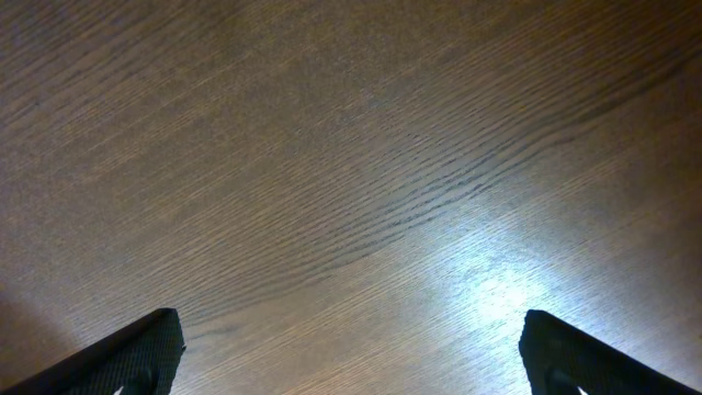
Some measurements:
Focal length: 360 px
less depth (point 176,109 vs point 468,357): Point 176,109.
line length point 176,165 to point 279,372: 17cm.
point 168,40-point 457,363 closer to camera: Point 168,40.
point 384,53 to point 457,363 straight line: 24cm.
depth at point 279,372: 27cm.
